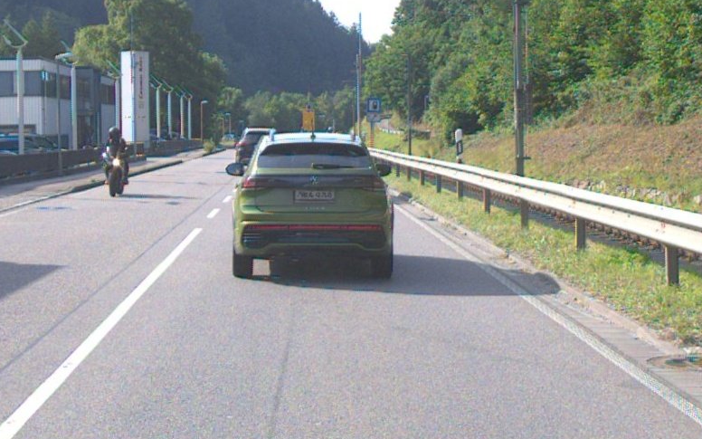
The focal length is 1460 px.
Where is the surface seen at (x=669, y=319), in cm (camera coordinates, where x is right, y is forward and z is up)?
(248, 1148, -73)

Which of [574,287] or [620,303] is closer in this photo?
[620,303]

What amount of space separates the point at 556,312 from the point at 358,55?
56762 mm

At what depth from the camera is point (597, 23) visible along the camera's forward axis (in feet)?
238

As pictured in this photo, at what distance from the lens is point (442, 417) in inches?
319

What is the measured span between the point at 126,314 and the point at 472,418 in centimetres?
518

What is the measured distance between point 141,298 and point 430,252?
20.6 ft

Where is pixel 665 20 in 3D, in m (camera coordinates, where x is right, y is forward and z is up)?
(11.62, 53.96, 7.02)

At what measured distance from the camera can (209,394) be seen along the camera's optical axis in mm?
8817

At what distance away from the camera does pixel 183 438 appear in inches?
295

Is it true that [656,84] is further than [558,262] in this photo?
Yes

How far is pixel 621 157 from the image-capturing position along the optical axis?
51.1 m

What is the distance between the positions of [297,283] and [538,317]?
3.41 m

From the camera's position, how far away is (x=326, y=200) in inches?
576

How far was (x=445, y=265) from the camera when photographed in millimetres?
17408

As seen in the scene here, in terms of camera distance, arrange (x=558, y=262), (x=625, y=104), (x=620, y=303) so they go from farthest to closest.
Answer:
(x=625, y=104) → (x=558, y=262) → (x=620, y=303)

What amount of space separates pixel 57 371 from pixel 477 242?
12192 mm

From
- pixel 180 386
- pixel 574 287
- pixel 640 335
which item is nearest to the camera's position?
pixel 180 386

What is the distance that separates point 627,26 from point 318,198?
53639mm

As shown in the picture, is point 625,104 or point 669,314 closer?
point 669,314

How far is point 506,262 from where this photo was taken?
1792 centimetres

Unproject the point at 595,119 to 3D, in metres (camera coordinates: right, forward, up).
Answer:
(11.58, 69.26, 4.51)

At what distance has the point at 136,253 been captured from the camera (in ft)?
61.3
